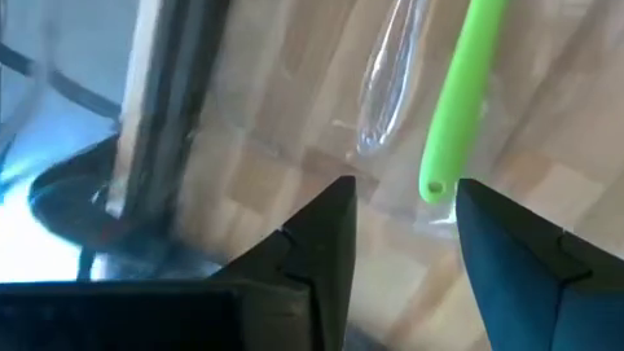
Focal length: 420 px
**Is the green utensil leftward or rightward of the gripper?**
Going by the photo, right.

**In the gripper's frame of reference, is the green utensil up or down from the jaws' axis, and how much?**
Move 18 mm up.

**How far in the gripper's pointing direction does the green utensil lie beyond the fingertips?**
I'd say 74 mm.

